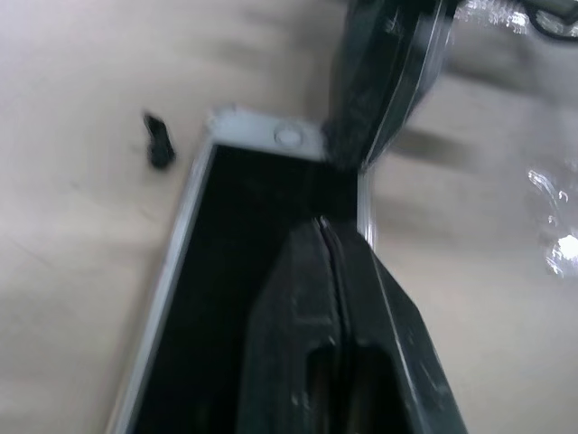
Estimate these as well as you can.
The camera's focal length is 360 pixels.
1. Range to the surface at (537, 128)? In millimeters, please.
148
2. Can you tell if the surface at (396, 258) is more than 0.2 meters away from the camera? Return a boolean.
false
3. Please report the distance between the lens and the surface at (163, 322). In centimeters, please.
8.9
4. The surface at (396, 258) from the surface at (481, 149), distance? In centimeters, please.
6.5
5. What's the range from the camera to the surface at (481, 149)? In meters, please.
0.137
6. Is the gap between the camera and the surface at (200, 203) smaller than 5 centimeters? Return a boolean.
false
